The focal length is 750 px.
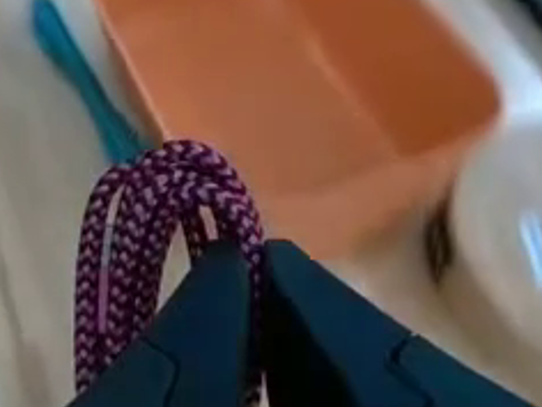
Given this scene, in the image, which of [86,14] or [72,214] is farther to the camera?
[86,14]

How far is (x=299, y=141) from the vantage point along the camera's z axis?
401mm

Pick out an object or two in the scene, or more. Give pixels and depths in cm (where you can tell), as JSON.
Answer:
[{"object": "bin", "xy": [269, 70], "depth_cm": 42.8}, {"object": "cable", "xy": [159, 237]}]

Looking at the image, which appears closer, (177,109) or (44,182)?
(44,182)

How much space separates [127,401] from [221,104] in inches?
13.95

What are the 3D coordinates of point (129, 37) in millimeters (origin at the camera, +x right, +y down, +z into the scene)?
(-82, -96, 423)

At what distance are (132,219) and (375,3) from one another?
1.016 ft

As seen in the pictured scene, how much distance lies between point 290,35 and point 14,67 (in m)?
0.162

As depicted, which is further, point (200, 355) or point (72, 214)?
point (72, 214)

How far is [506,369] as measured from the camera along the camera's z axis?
1.123 ft

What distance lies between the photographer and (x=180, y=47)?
42.9 cm

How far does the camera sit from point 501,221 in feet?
1.154

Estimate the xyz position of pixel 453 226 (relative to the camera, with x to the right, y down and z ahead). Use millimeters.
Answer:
(81, 10, 348)

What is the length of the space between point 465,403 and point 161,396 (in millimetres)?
25

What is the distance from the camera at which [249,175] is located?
0.383m

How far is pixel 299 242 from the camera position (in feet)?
1.052

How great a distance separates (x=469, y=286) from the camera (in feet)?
1.113

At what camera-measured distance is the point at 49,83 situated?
404 millimetres
